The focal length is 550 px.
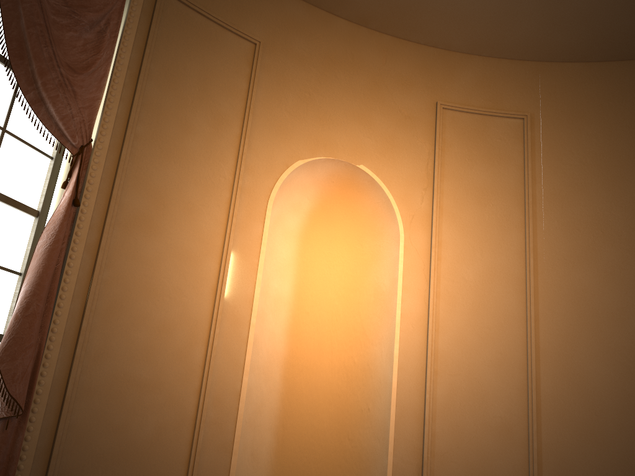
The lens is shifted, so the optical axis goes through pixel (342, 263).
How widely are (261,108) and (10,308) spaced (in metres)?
1.83

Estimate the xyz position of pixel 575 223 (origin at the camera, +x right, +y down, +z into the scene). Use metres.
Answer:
(1.62, -0.28, 3.83)

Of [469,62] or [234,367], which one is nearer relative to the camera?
[234,367]

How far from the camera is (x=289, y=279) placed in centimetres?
379

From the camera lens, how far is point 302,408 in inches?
143

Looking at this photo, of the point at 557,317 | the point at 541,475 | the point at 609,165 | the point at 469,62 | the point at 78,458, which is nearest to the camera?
the point at 78,458

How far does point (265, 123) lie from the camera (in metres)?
3.48

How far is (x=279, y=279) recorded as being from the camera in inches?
146

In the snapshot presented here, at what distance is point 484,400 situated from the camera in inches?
137

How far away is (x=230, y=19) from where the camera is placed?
3474 millimetres

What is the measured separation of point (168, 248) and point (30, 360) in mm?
881

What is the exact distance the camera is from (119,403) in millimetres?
2637

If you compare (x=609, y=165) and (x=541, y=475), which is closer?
(x=541, y=475)

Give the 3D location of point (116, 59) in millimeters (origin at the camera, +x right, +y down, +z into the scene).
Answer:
(-1195, -1077, 2900)

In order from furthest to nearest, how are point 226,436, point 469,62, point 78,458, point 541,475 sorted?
point 469,62 → point 541,475 → point 226,436 → point 78,458

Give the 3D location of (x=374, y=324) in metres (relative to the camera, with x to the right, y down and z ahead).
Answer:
(0.21, 0.41, 3.70)

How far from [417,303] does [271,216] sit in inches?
43.7

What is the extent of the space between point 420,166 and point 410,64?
2.72 ft

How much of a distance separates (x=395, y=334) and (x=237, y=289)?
3.42 feet

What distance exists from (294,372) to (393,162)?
5.23 feet

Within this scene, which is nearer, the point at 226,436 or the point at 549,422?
the point at 226,436

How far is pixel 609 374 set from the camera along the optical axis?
349cm

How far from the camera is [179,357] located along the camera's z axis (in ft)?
9.41
